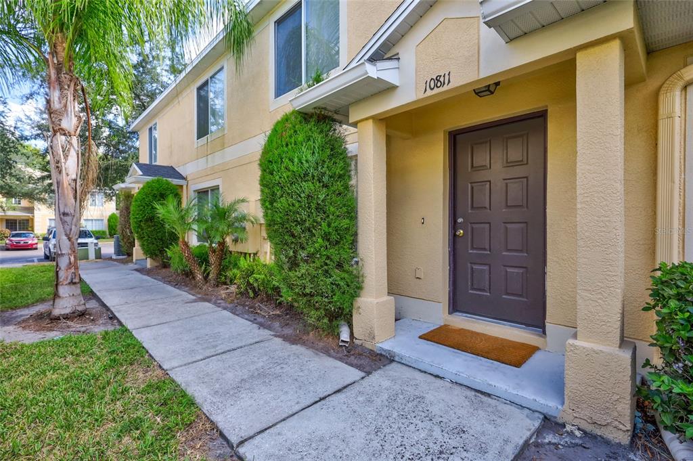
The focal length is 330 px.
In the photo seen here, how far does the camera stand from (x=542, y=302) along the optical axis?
3486 mm

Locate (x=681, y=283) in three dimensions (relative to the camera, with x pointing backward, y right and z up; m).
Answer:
(-2.04, 2.08, -0.33)

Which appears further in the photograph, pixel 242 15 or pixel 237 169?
pixel 237 169

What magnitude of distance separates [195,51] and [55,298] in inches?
170

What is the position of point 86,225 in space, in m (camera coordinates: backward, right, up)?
(-32.97, -26.16, 0.54)

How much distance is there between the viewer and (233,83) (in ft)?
25.8

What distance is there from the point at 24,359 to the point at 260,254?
12.3ft

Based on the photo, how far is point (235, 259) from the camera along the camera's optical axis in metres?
7.08

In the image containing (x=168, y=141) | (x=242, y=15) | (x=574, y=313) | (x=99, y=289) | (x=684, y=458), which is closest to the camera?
(x=684, y=458)

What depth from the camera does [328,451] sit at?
207 centimetres

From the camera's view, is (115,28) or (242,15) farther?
(242,15)

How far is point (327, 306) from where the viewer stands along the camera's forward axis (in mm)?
3752

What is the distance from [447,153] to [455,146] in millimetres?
134

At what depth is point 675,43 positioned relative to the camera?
8.43 feet

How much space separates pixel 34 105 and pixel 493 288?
2141 centimetres

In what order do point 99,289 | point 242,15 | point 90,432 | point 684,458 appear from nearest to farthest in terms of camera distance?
point 684,458 → point 90,432 → point 242,15 → point 99,289

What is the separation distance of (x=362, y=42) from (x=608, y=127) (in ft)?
12.2

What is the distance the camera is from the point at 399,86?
10.7 ft

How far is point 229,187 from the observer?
7992 mm

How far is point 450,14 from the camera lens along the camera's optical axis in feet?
9.39

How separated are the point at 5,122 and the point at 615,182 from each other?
73.1 ft

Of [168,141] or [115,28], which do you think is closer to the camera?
[115,28]

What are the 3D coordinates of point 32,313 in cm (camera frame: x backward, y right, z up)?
(-539, -516, -136)
